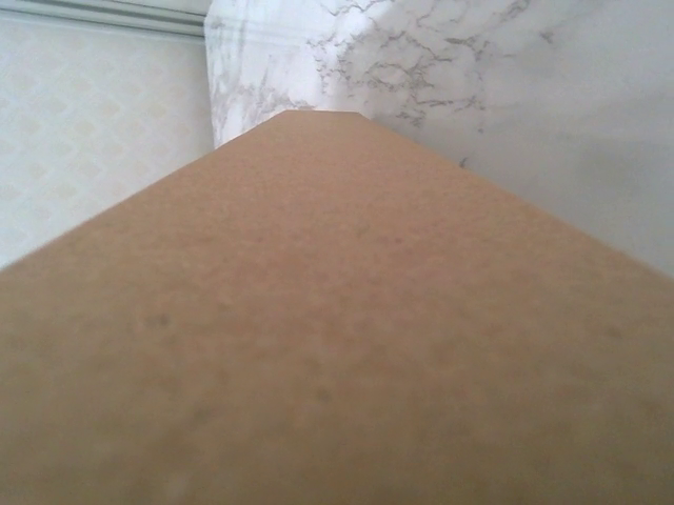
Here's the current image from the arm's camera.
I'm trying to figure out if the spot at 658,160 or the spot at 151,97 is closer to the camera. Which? the spot at 658,160
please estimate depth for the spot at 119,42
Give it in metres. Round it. 0.68 m
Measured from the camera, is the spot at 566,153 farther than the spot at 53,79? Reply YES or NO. NO
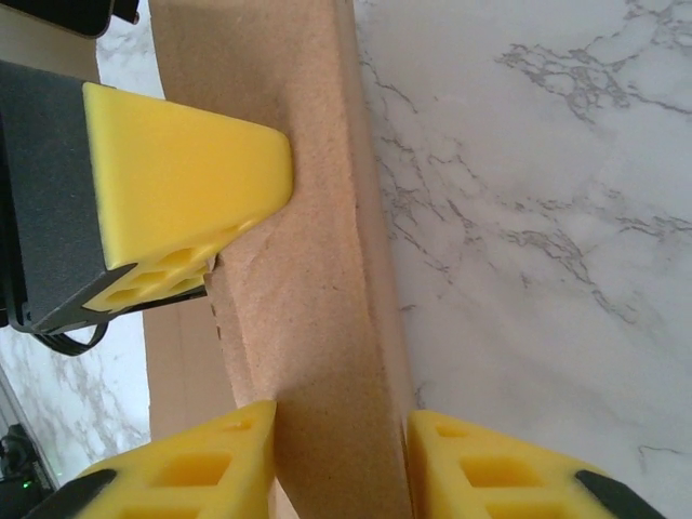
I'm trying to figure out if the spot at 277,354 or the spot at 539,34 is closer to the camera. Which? the spot at 277,354
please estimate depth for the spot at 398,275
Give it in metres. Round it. 0.24 m
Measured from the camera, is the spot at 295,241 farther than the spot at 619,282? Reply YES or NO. NO
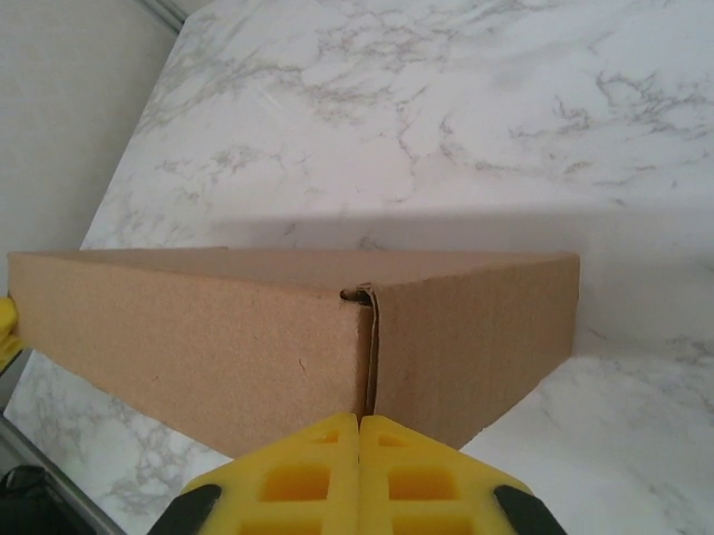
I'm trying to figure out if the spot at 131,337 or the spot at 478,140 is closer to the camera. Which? the spot at 131,337
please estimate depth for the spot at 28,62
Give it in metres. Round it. 0.66 m
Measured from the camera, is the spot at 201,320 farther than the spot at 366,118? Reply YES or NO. NO
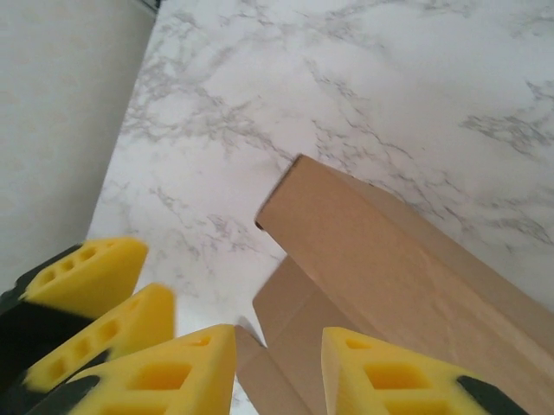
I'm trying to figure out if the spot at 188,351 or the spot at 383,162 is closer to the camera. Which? the spot at 188,351
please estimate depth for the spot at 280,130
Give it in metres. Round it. 0.41 m
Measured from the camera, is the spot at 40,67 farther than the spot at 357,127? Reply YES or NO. YES
